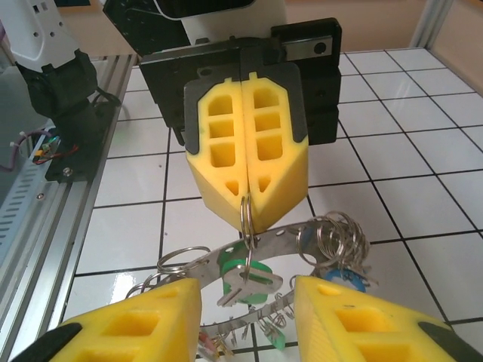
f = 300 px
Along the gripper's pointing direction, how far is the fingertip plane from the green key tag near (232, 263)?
1.2 in
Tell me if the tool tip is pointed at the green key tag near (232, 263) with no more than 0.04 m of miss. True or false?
true
